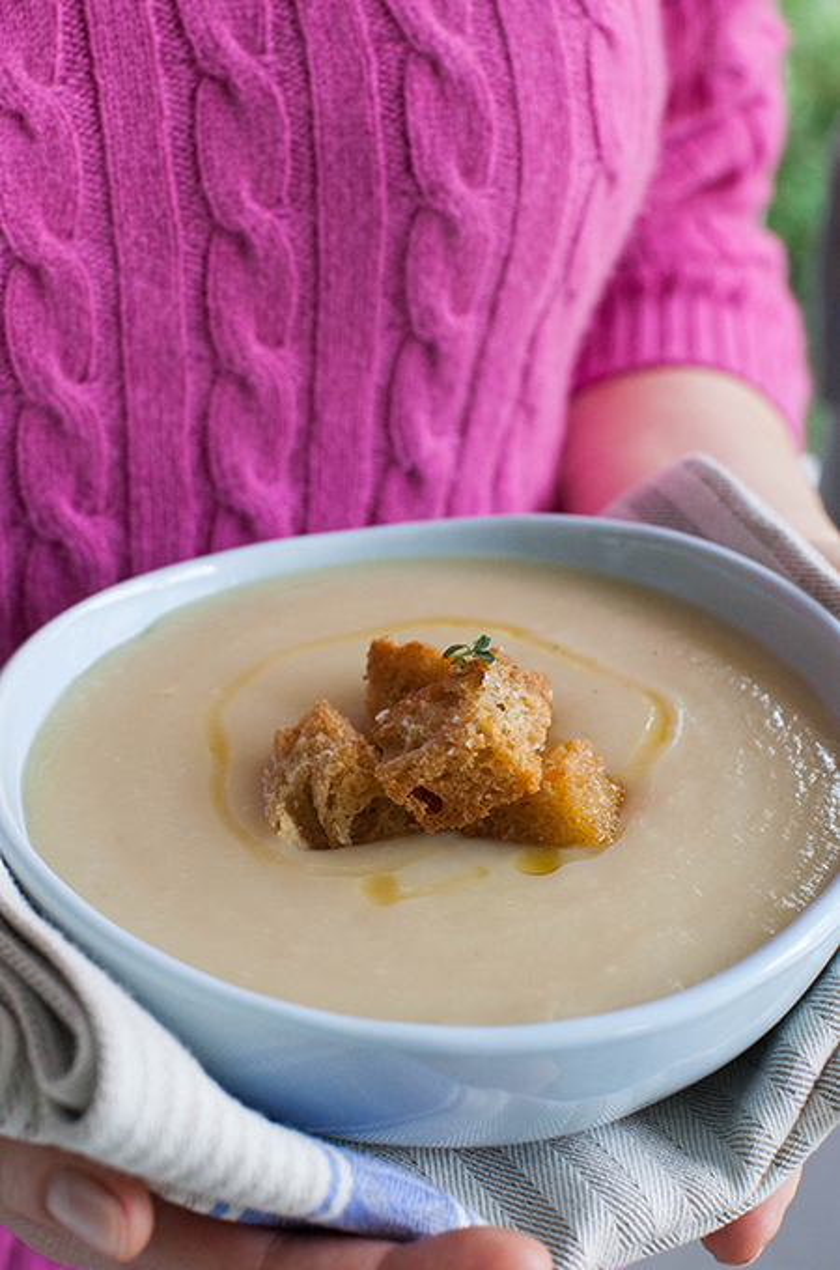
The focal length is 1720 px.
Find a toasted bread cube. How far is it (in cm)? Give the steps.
Pixel: (465, 742)
Endpoints: (389, 796), (547, 680)
Apparent span = √((547 − 389)² + (796 − 680)²) = 196 px
True span ≈ 3.6 cm
Distance = focal length × true span ÷ apparent span = 1720 × 3.6 ÷ 196 = 31.6 cm
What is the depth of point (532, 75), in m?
0.426
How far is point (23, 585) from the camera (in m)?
0.433
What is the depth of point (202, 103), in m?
0.399
